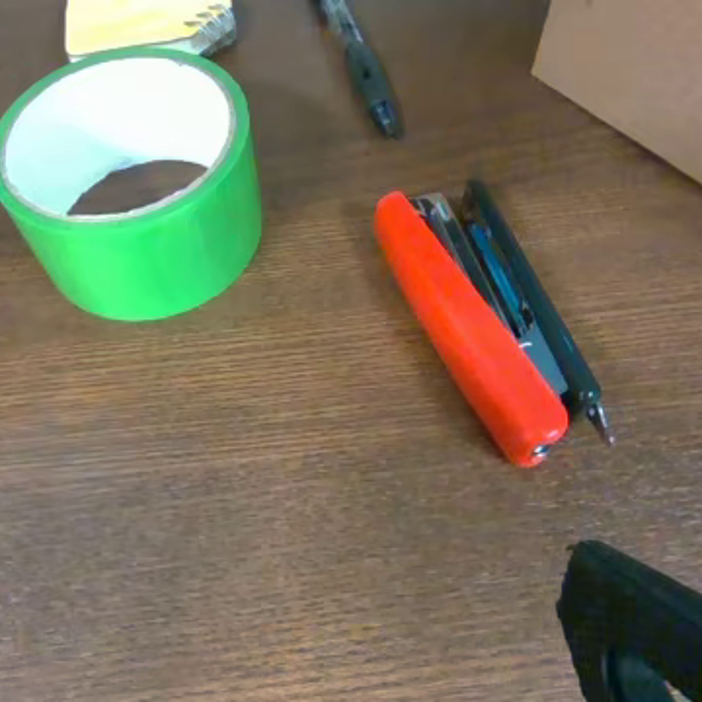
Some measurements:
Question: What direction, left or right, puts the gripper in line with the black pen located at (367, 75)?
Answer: Should be right.

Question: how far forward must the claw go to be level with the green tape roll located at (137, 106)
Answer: 19.3 centimeters ahead.

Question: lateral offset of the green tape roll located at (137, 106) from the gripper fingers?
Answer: Should be 4.9 centimeters left.

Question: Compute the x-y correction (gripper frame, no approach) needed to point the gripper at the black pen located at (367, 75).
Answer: It's 4.6 centimeters right and 6.0 centimeters up in the gripper's frame.

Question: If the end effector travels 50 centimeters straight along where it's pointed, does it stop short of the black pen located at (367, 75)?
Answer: no

